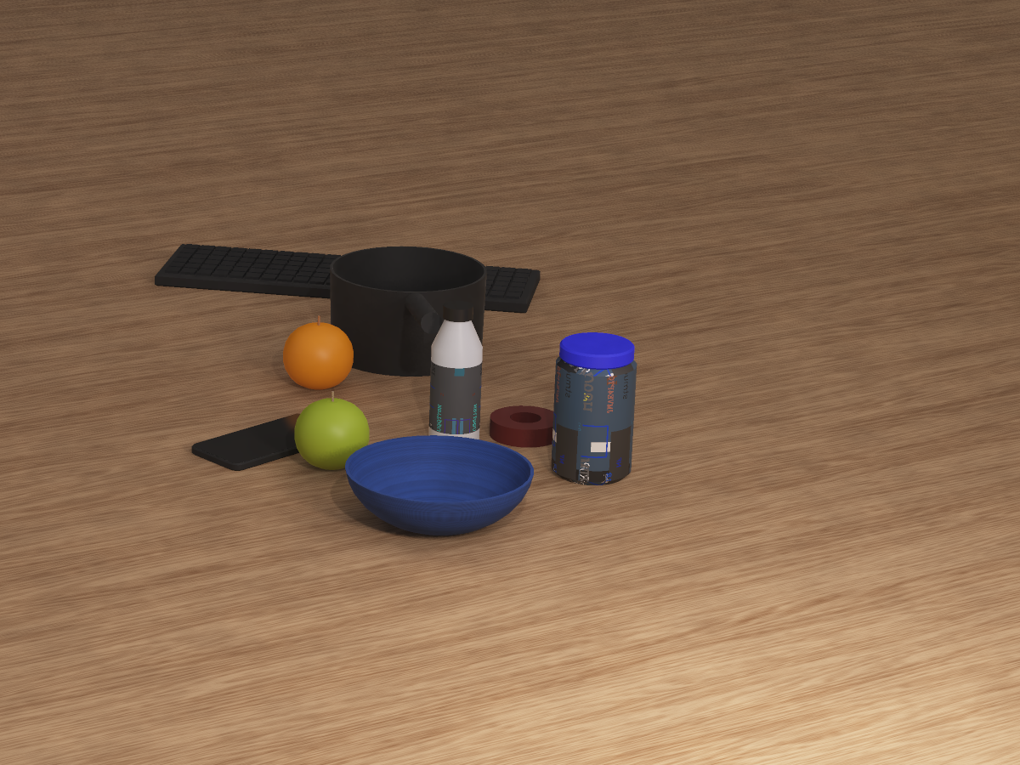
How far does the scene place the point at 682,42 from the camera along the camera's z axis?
187.58 inches

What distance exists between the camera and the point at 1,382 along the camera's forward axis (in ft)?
10.200

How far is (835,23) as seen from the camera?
4.949 meters

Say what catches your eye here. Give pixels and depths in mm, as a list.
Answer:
- jar (593, 409): 2857 mm
- phone (251, 444): 2937 mm

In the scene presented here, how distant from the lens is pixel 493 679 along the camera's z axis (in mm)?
2460

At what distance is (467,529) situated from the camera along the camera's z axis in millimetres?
2726

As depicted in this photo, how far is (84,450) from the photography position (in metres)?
2.927

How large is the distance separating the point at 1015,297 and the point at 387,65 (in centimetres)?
133.7

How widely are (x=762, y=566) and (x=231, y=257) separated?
101.9 cm

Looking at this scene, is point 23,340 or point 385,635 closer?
point 385,635

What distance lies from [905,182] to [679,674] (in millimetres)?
1652

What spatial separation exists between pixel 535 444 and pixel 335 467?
0.218m

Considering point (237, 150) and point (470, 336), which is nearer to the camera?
point (470, 336)

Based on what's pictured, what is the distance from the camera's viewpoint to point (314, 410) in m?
2.878

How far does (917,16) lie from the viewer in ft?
16.488

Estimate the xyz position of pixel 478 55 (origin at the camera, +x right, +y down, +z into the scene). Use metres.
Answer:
(-0.048, -0.508, 4.625)

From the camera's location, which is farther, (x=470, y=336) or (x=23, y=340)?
(x=23, y=340)

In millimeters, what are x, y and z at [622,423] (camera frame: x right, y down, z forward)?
(109, 40, 2874)
